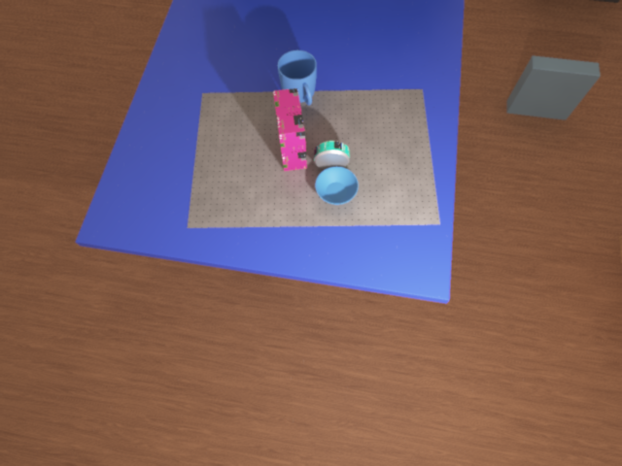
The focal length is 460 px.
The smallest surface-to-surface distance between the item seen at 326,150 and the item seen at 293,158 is 1.9 centimetres.
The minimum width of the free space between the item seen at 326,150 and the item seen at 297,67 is 14.0 centimetres.
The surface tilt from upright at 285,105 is 90°.
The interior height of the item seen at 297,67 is 8.9 centimetres.
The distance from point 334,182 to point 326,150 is 9.0 centimetres.
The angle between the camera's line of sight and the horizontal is 66°.
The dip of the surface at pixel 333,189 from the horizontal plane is 0°.
